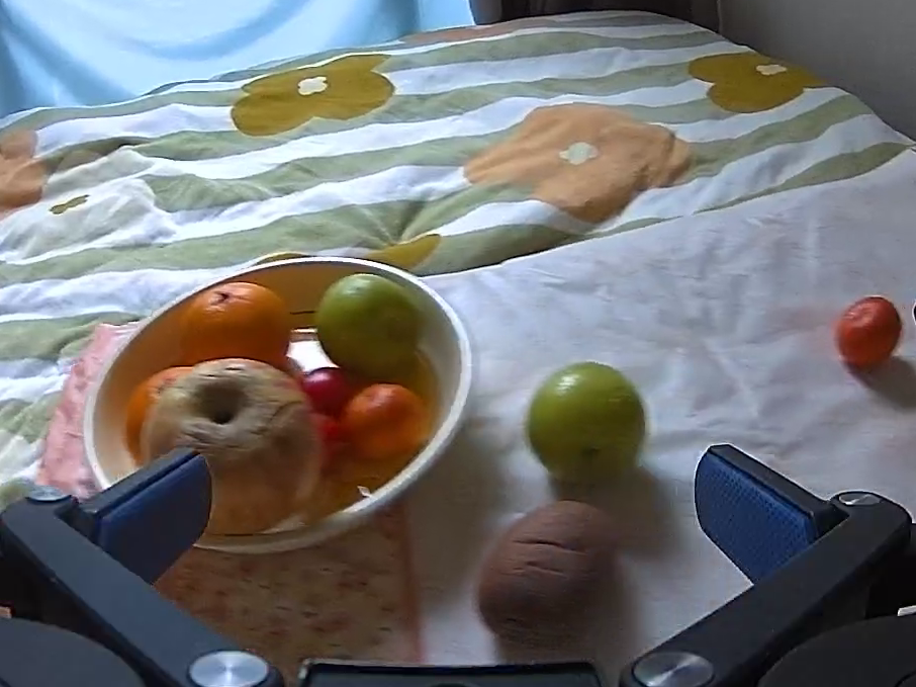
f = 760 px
Suppose the frame were flipped horizontally; would the brown fruit at (546,571) then be leftward of the tangerine at (866,332)?

no

Viewing this photo upside down, on which side of the green apple does the tangerine at (866,332) appear: left or right?

left

